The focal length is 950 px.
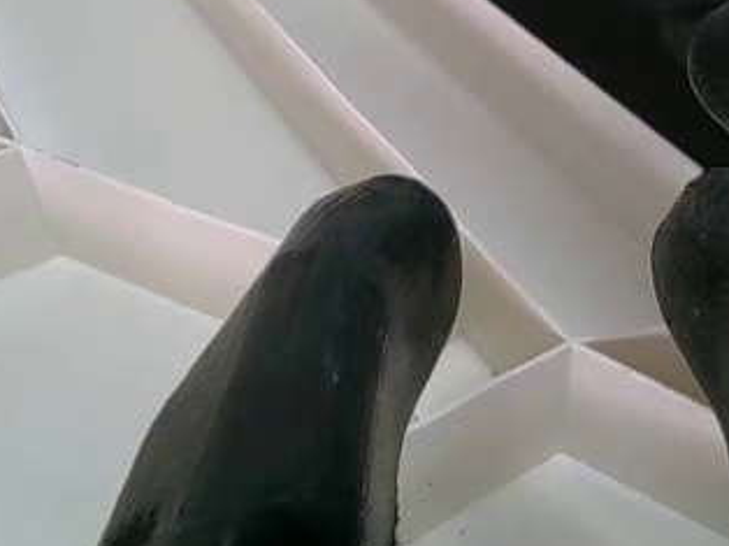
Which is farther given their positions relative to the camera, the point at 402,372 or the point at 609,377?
the point at 609,377

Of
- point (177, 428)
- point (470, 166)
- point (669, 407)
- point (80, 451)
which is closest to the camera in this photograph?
point (177, 428)

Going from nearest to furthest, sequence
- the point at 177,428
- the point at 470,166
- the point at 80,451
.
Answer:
the point at 177,428, the point at 80,451, the point at 470,166

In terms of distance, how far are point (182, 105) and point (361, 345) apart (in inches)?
6.01

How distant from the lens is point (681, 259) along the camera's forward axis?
90 mm

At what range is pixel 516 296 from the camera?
133mm

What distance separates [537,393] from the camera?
4.87 inches

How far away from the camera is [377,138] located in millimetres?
170

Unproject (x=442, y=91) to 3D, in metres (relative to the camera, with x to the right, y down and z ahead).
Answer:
(0.017, -0.040, 0.208)

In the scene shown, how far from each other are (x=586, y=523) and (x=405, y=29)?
0.131m

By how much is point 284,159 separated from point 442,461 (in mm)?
91

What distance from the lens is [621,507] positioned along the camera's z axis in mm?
134

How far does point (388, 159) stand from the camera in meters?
0.168

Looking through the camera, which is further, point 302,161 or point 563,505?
point 302,161

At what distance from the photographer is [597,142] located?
0.171 meters

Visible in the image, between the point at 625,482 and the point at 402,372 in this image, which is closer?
the point at 402,372

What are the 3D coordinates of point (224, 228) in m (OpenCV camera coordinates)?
(-0.021, -0.006, 0.145)

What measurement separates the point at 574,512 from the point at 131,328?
0.078 meters

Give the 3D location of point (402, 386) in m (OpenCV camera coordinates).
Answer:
(0.004, 0.010, 0.086)

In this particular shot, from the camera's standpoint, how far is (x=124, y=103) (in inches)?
8.48

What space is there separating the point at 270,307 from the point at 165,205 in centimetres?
7.9

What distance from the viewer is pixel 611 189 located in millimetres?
171
